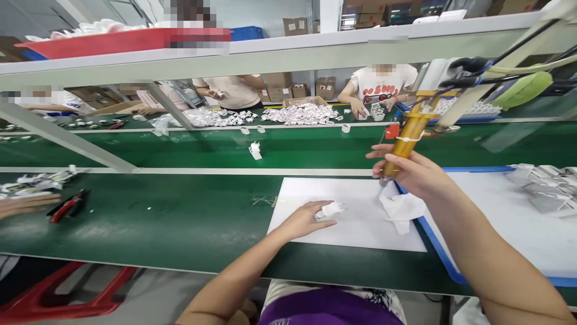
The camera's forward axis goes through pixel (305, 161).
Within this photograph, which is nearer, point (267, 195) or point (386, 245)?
point (386, 245)

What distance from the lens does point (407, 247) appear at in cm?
32.8

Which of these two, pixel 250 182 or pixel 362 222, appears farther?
pixel 250 182

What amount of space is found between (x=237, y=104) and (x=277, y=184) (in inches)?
37.80

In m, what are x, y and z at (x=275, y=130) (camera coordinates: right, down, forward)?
(-0.172, -0.234, 0.843)

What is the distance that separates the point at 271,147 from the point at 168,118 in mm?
718

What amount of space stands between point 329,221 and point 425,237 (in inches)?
9.14

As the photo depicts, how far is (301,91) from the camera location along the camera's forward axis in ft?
8.919

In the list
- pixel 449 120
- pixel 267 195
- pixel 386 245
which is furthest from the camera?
pixel 267 195

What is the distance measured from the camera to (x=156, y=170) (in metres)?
0.613

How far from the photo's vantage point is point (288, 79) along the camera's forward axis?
2.695m

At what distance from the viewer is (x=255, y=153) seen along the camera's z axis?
2.007 ft

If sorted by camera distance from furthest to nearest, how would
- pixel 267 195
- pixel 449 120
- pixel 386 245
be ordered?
1. pixel 267 195
2. pixel 386 245
3. pixel 449 120

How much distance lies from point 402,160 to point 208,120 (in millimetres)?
1112

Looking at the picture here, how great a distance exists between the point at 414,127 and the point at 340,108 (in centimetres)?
89.0

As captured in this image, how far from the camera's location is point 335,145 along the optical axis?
75.5 cm

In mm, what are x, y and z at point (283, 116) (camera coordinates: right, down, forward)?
(-135, -373, 916)

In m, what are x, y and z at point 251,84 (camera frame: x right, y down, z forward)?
(-0.355, -0.668, 0.962)

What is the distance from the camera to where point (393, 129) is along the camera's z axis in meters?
0.215

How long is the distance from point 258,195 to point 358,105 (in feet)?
2.669

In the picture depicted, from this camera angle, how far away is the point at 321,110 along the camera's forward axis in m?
0.927

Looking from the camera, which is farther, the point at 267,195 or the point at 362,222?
the point at 267,195

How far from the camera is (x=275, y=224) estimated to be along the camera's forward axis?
1.292 ft
